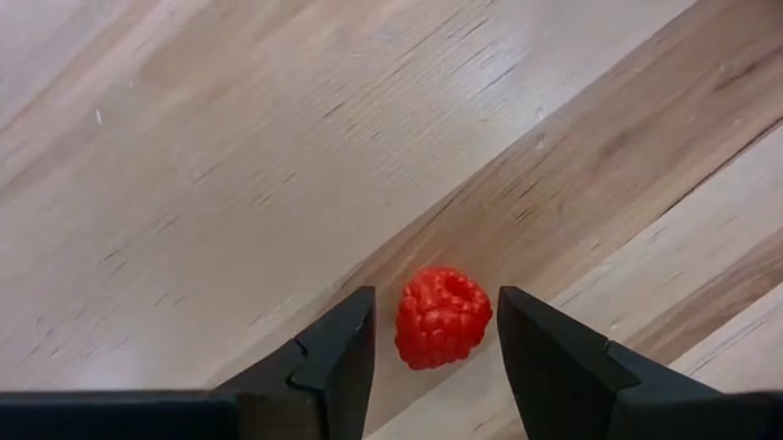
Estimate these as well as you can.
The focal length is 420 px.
> Tell me the gap between the fingertips and the small bumpy red raspberry. Give it in mm.
6 mm
